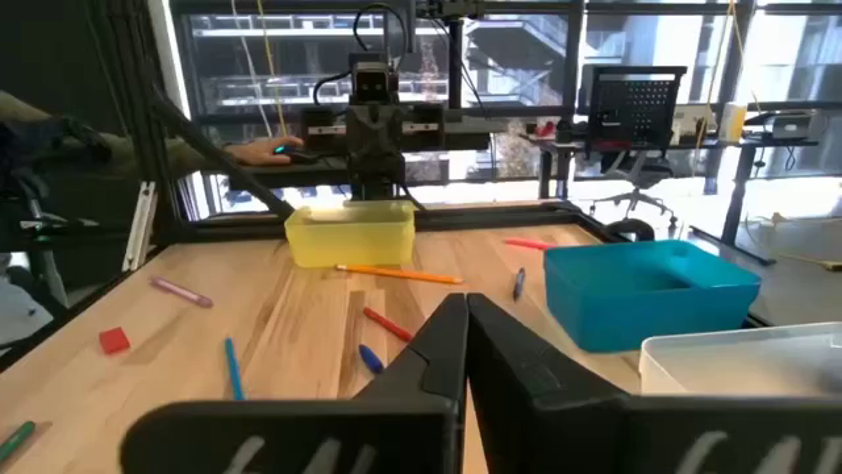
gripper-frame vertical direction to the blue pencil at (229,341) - Down
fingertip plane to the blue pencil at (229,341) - 26.7 centimeters
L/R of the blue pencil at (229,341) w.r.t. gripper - Left
